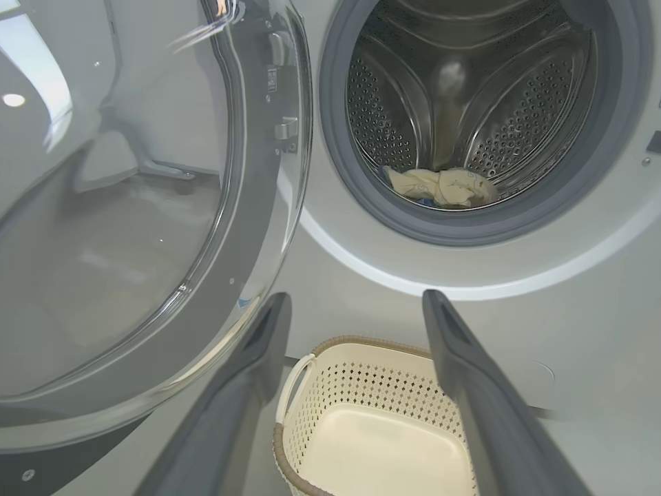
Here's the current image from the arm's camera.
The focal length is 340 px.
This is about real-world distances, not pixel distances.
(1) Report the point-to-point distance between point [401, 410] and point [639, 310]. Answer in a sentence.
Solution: Measured point to point, point [401, 410] and point [639, 310] are 13.2 in apart.
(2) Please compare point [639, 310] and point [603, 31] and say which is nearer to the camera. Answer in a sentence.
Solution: For point [639, 310] versus point [603, 31], closer to the camera is point [603, 31].
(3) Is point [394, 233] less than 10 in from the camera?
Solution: nope
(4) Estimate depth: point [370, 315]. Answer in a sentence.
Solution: The estimated depth of point [370, 315] from the camera is 18.6 in.
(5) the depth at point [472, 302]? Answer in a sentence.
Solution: The estimated depth of point [472, 302] from the camera is 16.6 in.
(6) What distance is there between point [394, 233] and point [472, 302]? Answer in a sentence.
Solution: From point [394, 233] to point [472, 302] it is 5.3 in.
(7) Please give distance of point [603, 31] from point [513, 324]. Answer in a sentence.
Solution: The straight-line distance between point [603, 31] and point [513, 324] is 13.1 in.
